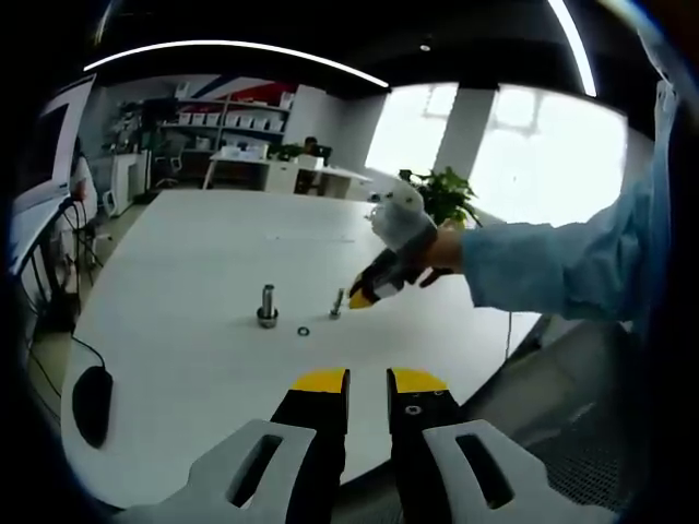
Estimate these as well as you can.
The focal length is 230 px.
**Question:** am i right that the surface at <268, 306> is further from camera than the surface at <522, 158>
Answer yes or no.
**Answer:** no

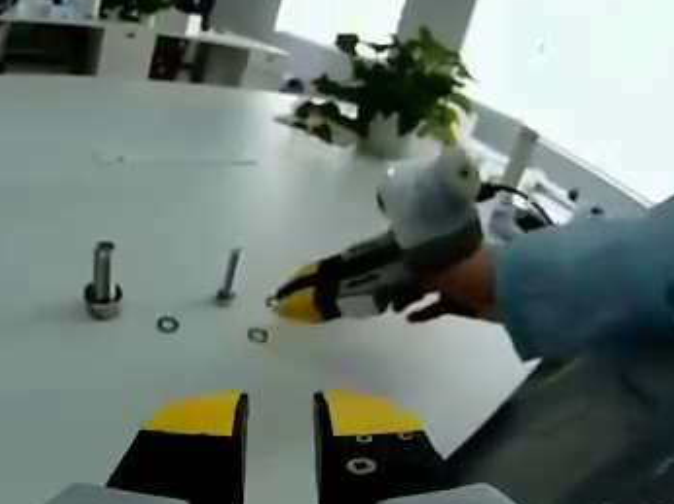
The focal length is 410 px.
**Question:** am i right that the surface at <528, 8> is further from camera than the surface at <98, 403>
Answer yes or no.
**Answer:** yes

